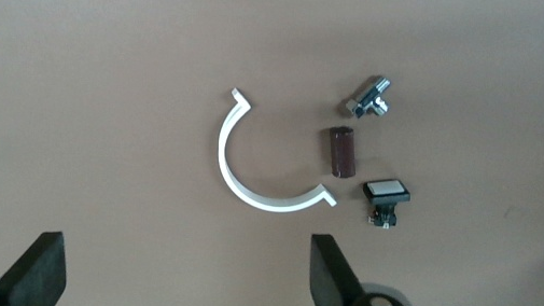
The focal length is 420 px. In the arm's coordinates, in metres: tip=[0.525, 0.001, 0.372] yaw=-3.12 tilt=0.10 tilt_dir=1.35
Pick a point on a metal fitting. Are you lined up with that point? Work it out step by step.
Metal fitting: pixel (370, 99)
Going straight down, the gripper lands at: (212, 92)
Error right in the image ≈ 0.194 m
Error up in the image ≈ -0.009 m
Image right, in the arm's axes = (cos(yaw), sin(yaw)) = (cos(-3.12), sin(-3.12)) = (-1.000, -0.022)
Image up, in the arm's axes = (-sin(yaw), cos(yaw)) = (0.022, -1.000)
Move = error right * image right + error up * image up = 0.194 * (-1.000, -0.022) + (-0.009) * (0.022, -1.000) = (-0.194, 0.005) m
New position = tip + move = (0.525, 0.001) + (-0.194, 0.005) = (0.331, 0.006) m
Distance to move = sqrt((-0.194)^2 + 0.005^2) = 0.194 m
Lined up (within 0.02 m)? 0.194 >= 0.02, so no
